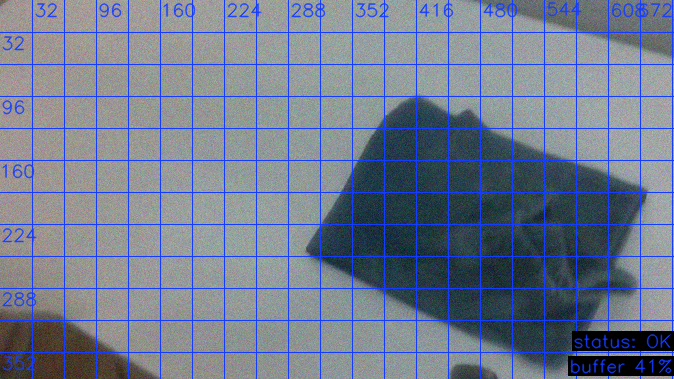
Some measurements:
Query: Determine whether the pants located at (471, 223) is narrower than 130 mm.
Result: no
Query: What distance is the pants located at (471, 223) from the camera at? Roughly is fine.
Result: 658 mm
